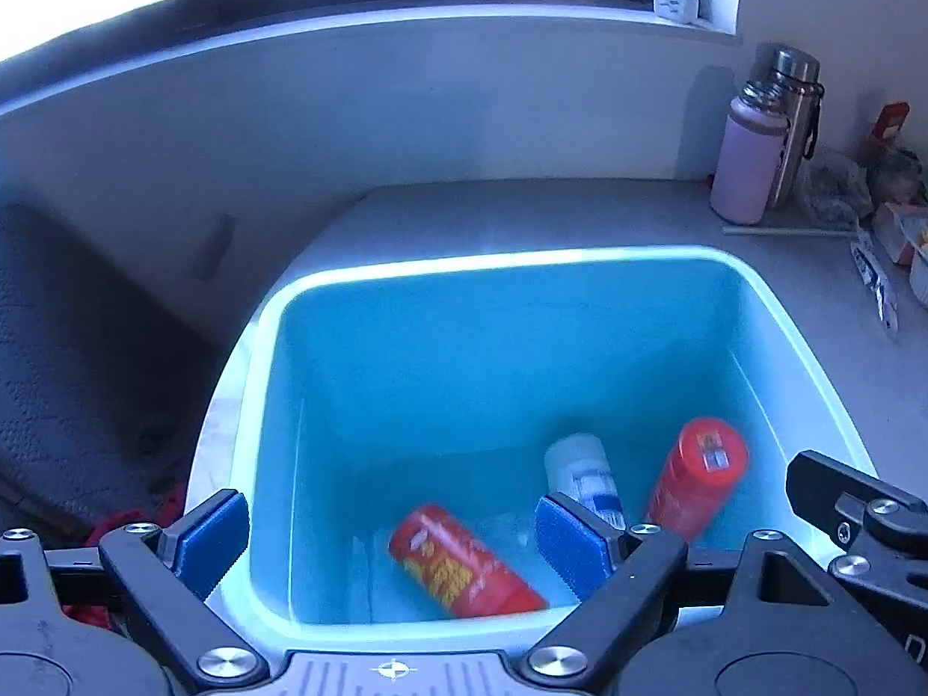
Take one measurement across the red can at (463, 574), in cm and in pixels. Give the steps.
Actual size: about 4.8 cm
Endpoints: (438, 603), (488, 548)
Apparent size = sqrt((488 - 438)^2 + (603 - 548)^2) = 74 px
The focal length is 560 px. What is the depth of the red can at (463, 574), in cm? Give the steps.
Distance = focal length * actual size / apparent size = 560 * 4.8 / 74 = 36.3 cm
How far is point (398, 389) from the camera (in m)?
0.407
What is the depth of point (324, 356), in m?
0.375
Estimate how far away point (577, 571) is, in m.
0.111
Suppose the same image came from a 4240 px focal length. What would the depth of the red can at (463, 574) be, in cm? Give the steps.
Distance = focal length * actual size / apparent size = 4240 * 4.8 / 74 = 275.0 cm
